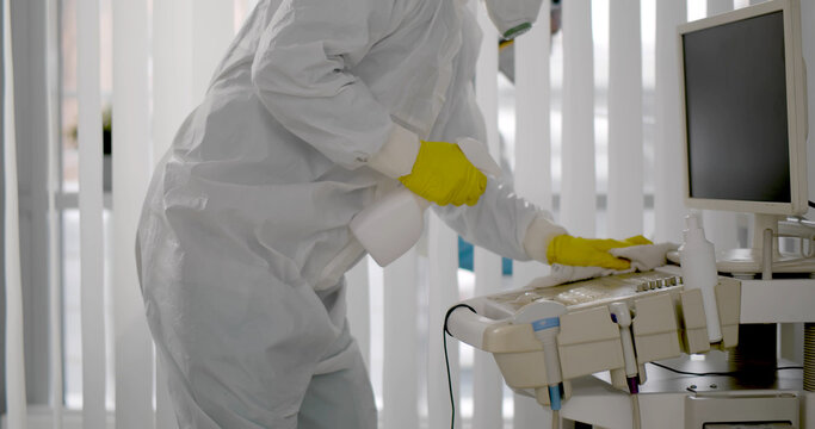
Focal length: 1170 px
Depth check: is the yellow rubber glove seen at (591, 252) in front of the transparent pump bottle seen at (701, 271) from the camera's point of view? no
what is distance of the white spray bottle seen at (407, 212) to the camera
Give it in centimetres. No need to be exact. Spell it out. two hundred seven centimetres
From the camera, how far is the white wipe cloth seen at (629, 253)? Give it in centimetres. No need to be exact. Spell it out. two hundred nineteen centimetres
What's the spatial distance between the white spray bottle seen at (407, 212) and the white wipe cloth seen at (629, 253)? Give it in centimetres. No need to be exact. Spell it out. forty-four centimetres
